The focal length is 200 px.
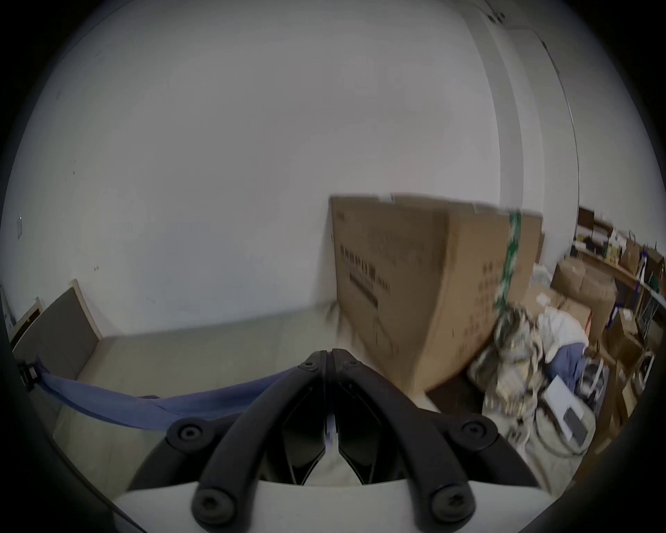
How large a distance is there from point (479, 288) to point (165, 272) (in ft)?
3.477

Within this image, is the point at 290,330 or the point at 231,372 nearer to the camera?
the point at 231,372

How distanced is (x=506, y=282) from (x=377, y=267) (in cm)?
33.8

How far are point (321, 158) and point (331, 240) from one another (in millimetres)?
348

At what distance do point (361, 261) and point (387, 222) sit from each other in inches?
7.34

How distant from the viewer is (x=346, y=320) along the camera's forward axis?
778mm

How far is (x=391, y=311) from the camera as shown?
436mm

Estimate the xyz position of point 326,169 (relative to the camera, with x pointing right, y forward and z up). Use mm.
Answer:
(-27, 720, 388)

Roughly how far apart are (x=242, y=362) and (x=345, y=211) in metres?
0.609

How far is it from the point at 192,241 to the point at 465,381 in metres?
1.070

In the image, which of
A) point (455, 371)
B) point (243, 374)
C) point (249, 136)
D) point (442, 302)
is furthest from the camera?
point (249, 136)

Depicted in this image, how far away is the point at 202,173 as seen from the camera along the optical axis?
579 millimetres

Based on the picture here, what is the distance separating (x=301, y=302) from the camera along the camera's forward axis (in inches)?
35.58

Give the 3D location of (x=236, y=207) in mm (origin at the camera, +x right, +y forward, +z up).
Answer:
(-368, 671, 227)

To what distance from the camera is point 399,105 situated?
0.681 meters

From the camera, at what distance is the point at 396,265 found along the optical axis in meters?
0.389

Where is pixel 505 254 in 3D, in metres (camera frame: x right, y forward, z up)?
(0.370, 0.318, 0.028)

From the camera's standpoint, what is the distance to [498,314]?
40.1 centimetres

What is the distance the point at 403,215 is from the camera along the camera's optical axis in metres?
0.339

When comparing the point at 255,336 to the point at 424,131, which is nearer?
the point at 255,336

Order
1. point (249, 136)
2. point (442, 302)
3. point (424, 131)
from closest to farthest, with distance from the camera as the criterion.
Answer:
point (442, 302), point (249, 136), point (424, 131)

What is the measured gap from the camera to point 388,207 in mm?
381

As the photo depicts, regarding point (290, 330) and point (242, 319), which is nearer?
point (290, 330)
